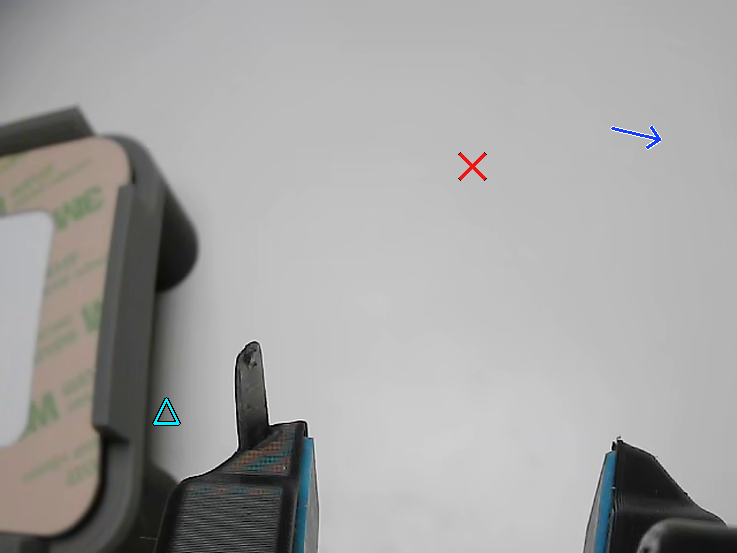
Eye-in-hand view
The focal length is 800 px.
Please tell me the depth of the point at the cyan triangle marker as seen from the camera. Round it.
Looks like 31 centimetres.
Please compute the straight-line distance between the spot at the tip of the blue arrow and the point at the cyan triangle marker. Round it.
Close to 25 centimetres.
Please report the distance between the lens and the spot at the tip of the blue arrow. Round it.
Maybe 34 centimetres.
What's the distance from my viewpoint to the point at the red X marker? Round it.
It's 35 centimetres away.
